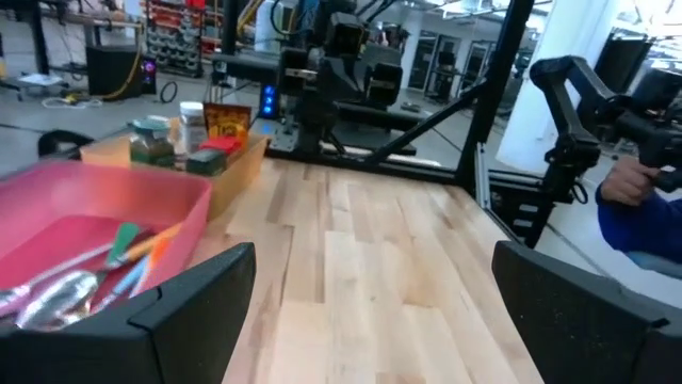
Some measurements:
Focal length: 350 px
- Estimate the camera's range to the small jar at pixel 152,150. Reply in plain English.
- Depth: 17.8in.
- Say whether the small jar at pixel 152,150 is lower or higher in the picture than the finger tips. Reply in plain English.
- In the picture, the small jar at pixel 152,150 appears higher than the finger tips.
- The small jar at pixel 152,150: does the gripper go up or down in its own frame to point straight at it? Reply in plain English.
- Go down.
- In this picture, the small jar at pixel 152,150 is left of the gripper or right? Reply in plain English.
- Looks like left.
